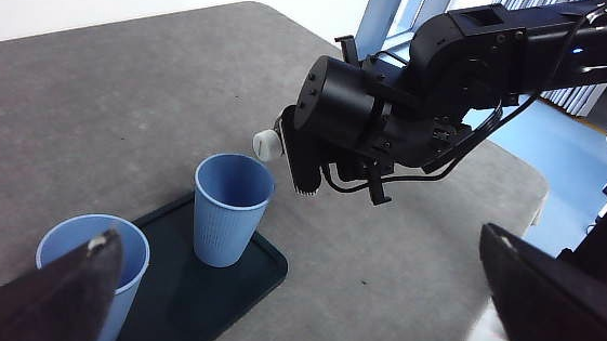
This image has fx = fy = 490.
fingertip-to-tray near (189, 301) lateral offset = left: 12 cm
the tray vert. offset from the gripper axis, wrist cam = down: 28 cm
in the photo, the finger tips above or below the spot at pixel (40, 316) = above
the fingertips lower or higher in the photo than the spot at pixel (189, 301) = higher
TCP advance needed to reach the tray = 31 cm
